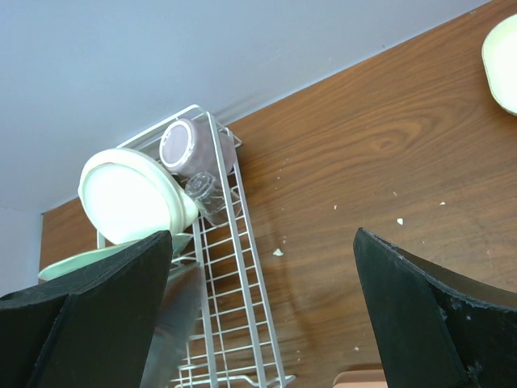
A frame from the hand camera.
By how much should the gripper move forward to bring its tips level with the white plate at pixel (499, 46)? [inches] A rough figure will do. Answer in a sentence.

Moving straight along its axis, the tool tip reaches the level of the white plate at pixel (499, 46) after 13in.

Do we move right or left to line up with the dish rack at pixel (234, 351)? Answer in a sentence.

With respect to the fingers, the dish rack is located on the left.

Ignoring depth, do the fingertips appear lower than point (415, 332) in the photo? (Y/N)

N.

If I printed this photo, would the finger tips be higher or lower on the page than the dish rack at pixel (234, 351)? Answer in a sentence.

In the photo, the finger tips appear higher than the dish rack at pixel (234, 351).

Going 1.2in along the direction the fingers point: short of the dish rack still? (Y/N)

Y

